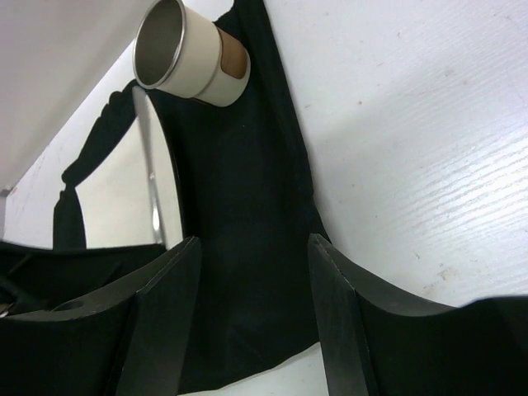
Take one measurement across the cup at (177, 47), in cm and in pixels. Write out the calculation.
Physical size ≈ 10.4 cm
Opposite edges: (136, 38), (250, 65)
Size in the image = sqrt((250 - 136)^2 + (65 - 38)^2) = 117 px
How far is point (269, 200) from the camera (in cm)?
27.0
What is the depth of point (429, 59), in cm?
22.2
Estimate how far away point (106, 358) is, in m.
0.06
